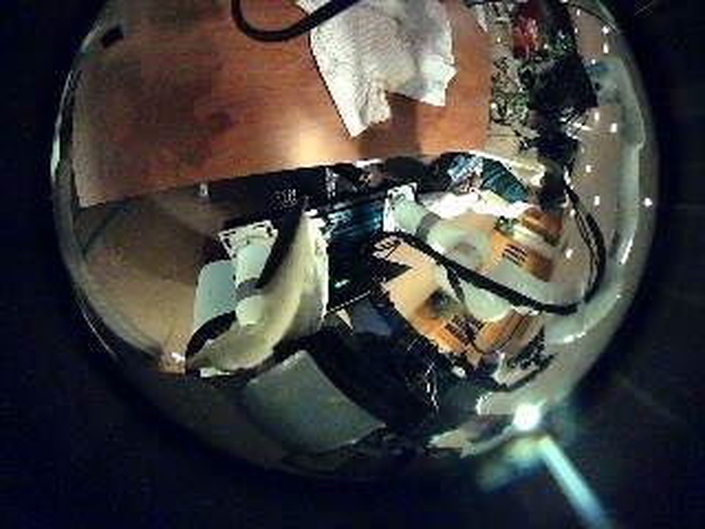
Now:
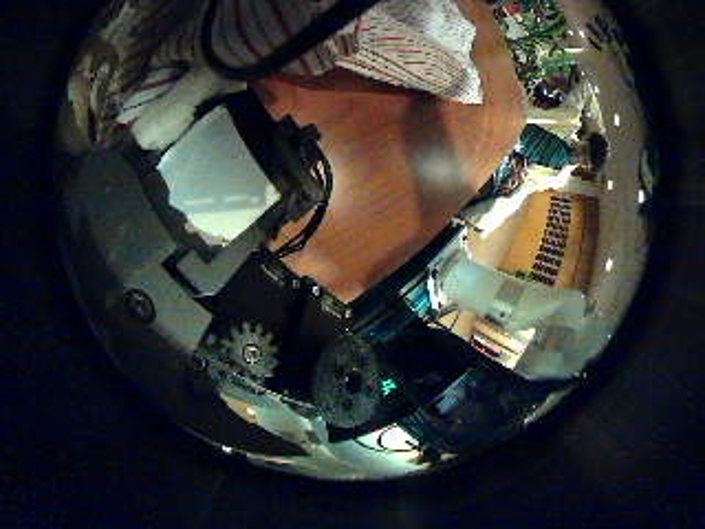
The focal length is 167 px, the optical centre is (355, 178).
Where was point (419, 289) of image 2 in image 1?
[379, 204]
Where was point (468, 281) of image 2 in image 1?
[409, 207]
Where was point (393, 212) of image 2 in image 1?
[385, 131]
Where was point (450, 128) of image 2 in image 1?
[417, 115]
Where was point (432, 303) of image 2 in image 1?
[384, 223]
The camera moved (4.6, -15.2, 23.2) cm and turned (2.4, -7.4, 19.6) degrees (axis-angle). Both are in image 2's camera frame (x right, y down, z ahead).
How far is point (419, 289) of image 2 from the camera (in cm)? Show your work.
Match in image 1: (379, 204)
Lens distortion: too large to triangulate
Depth by eye ~ 26.8 cm
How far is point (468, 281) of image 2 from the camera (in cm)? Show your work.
Match in image 1: (409, 207)
Lens distortion: too large to triangulate
Depth by eye ~ 23.8 cm
